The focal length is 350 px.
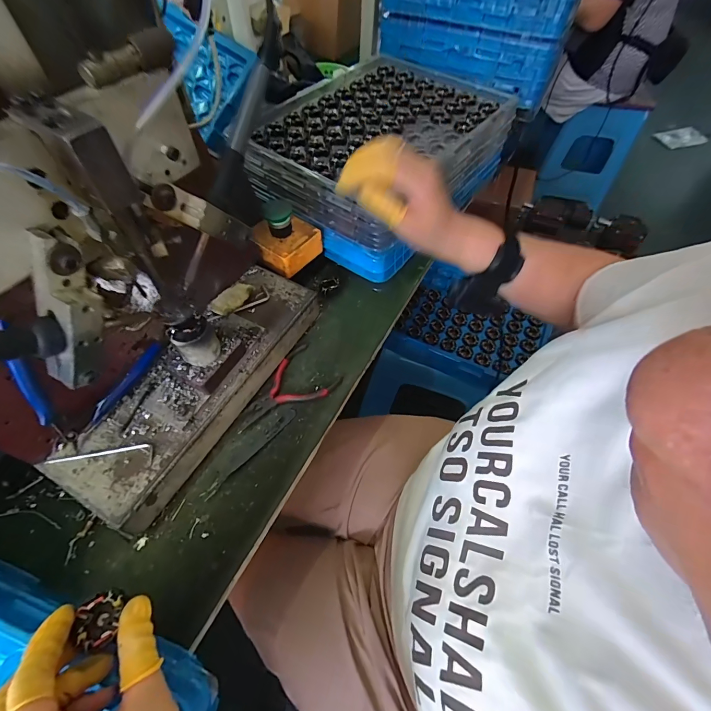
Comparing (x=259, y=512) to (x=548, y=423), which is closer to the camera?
(x=548, y=423)

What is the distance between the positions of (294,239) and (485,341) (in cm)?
48.8

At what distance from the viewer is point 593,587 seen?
0.187 m

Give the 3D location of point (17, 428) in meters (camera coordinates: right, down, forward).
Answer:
(-0.272, 0.059, 0.281)

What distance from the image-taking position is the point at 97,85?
7.53 inches

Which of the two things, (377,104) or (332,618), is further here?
(377,104)

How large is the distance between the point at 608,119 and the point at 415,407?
1452mm

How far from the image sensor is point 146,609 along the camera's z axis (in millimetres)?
222

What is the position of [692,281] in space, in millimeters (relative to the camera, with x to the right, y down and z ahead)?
(215, -47, 226)

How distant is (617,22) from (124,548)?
1827mm

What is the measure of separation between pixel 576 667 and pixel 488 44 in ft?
3.106

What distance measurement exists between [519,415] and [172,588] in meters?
0.326

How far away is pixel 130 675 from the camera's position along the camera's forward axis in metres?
0.195

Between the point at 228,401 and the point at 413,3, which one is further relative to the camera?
the point at 413,3

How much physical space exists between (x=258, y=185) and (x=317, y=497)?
45.0 cm

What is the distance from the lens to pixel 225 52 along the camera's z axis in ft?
1.629

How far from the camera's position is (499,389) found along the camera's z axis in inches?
12.60

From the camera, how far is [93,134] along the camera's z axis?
6.49 inches

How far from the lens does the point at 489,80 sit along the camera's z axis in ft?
2.430

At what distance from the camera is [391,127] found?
19.72 inches

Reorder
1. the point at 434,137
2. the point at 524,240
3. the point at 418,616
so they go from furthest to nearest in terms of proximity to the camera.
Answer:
the point at 434,137, the point at 524,240, the point at 418,616

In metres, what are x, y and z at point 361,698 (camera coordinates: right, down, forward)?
(0.007, 0.383, 0.392)

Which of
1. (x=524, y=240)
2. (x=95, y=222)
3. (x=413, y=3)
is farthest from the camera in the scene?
(x=413, y=3)
